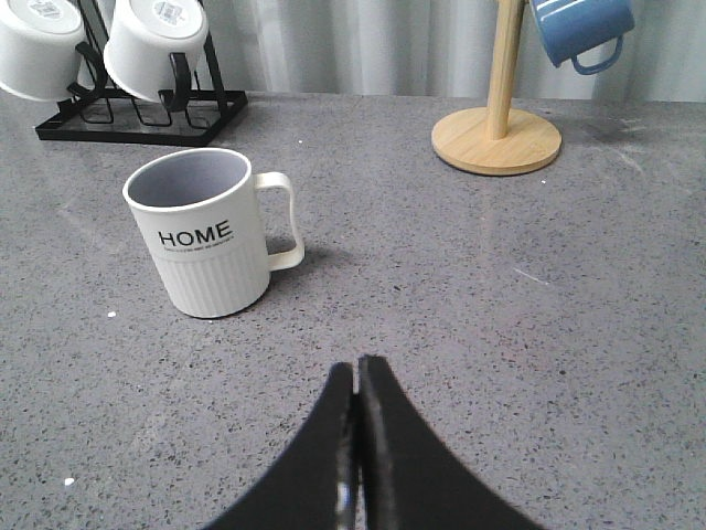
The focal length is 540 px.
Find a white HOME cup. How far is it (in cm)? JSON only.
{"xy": [196, 269], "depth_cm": 35.3}
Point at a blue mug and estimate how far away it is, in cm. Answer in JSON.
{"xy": [575, 27], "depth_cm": 43.2}
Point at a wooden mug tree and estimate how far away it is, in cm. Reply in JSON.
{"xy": [496, 138], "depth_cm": 53.8}
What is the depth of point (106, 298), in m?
0.415
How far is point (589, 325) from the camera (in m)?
0.352
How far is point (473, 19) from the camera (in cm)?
62.5
